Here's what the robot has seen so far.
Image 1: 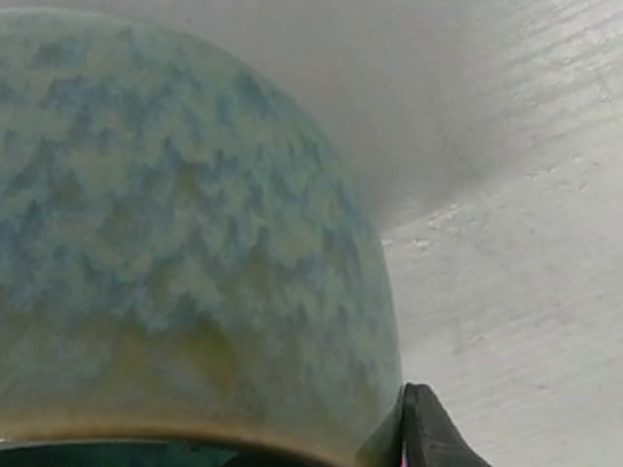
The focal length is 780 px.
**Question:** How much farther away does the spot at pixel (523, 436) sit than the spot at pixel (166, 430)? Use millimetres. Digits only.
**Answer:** 121

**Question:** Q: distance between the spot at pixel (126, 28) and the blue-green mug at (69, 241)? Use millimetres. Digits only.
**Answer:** 41

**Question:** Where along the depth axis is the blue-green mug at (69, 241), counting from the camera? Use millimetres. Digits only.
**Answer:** 95

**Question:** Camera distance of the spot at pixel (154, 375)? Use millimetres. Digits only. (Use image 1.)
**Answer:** 90

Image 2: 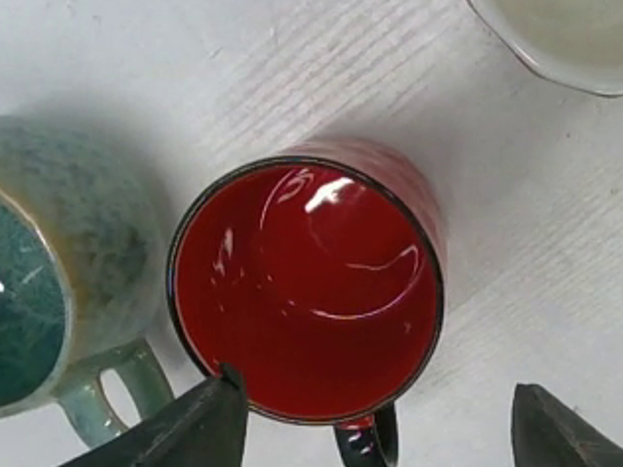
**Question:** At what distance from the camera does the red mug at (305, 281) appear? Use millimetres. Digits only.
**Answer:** 320

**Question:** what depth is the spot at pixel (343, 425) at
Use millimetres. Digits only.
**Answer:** 258

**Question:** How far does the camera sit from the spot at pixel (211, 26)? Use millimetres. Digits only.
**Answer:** 315

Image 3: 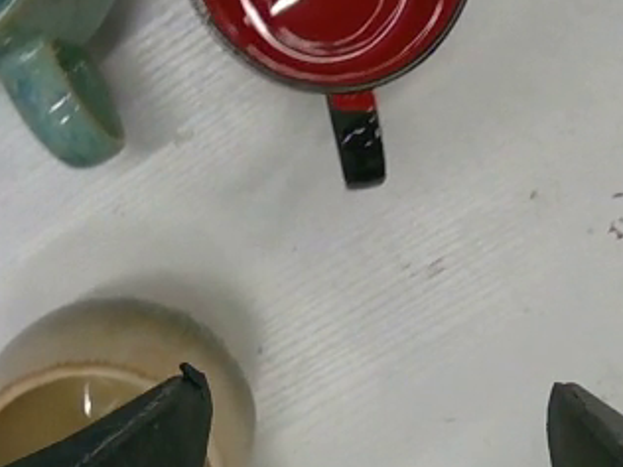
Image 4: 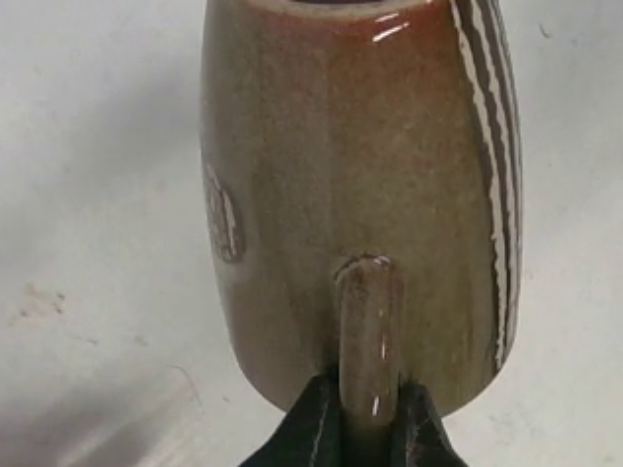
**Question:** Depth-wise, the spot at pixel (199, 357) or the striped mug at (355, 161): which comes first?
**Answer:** striped mug at (355, 161)

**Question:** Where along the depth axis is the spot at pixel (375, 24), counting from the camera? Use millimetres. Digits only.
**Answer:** 116

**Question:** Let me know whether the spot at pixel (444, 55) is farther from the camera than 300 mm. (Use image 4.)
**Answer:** nope

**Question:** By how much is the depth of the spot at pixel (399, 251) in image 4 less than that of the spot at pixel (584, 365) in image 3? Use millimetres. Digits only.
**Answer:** 217

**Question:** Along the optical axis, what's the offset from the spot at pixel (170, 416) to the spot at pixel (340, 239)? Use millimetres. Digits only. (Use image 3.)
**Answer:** 206

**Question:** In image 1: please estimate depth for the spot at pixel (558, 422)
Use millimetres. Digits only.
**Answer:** 205

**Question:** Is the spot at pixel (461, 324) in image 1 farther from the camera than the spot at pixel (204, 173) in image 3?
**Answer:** nope

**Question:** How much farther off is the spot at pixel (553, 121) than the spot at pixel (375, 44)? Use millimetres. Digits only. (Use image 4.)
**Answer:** 257

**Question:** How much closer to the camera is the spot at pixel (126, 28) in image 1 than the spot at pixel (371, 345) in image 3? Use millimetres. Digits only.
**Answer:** 223

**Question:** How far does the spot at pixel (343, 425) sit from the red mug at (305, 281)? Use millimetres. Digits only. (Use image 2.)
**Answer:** 78

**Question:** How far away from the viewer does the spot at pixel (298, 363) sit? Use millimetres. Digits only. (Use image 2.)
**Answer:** 284

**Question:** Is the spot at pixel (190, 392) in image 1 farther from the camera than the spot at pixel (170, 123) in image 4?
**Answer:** nope

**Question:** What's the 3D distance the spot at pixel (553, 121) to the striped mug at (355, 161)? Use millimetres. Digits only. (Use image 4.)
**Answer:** 278

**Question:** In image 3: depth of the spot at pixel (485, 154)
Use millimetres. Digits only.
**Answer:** 329

